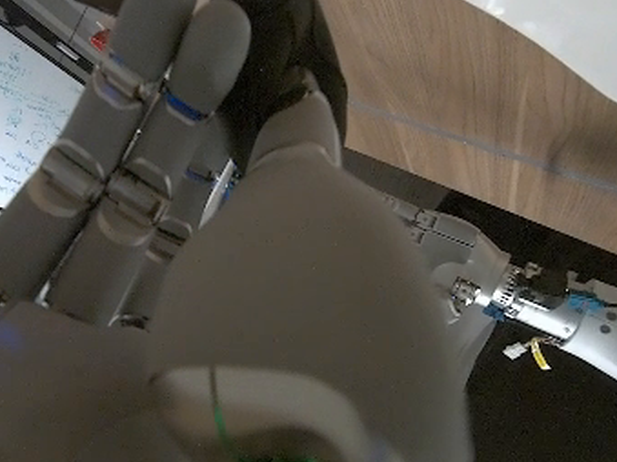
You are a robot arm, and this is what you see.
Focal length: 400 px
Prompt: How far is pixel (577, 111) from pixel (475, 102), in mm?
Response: 95 millimetres

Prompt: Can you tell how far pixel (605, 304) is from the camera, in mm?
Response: 466 millimetres

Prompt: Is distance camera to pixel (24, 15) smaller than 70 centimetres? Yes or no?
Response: no

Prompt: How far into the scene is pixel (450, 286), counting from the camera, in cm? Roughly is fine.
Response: 51 centimetres

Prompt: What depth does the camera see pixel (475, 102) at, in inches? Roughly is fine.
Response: 21 inches

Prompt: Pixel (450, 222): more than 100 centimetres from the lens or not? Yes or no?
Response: no

